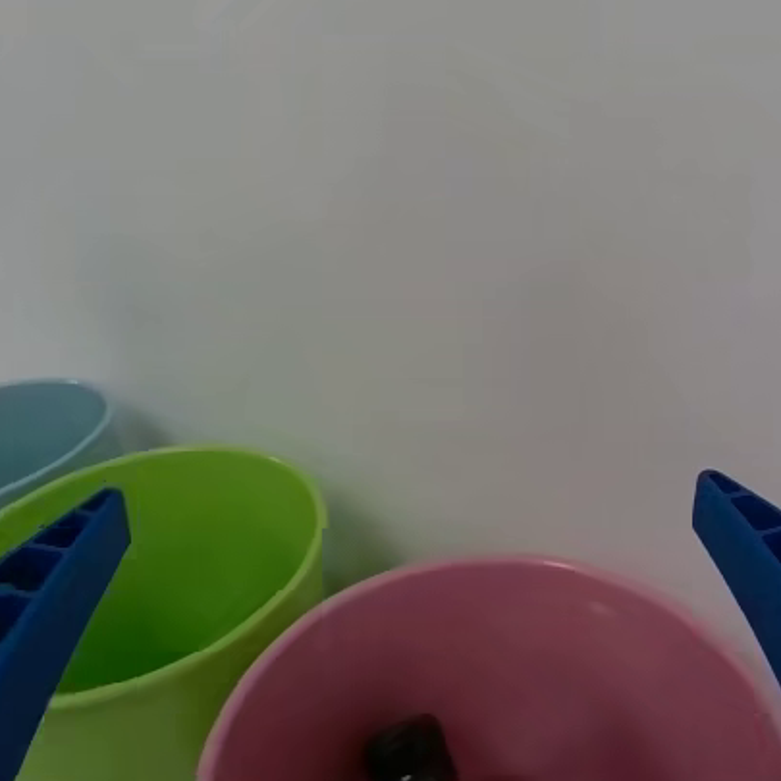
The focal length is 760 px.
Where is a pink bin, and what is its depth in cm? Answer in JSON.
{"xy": [299, 670], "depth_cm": 26.0}
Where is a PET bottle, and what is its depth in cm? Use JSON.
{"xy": [415, 772], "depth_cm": 27.6}
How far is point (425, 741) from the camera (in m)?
0.282
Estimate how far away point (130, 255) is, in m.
0.447
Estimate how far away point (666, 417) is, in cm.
26.7
